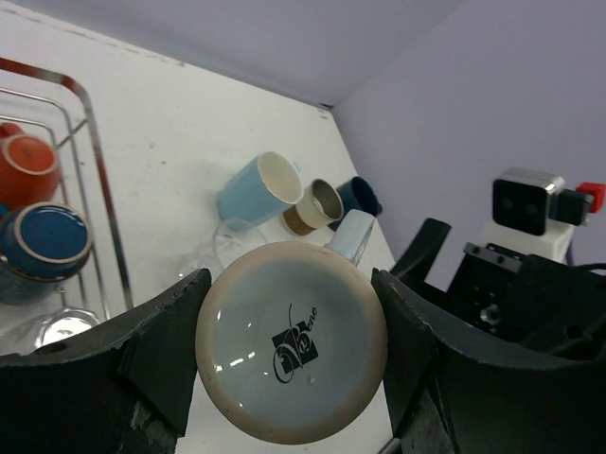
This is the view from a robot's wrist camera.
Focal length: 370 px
Q: How wide does the hand have to open to take the blue mug near (266, 188)? Report lengths in cm. Digits only.
A: 7.4
Q: What's the real length of the blue mug near (266, 188), longest dimension? Report lengths in cm. Digits only.
A: 12.7
Q: How do the orange mug near (30, 172) and the blue mug near (266, 188) compare, which is closer to the camera?
A: orange mug
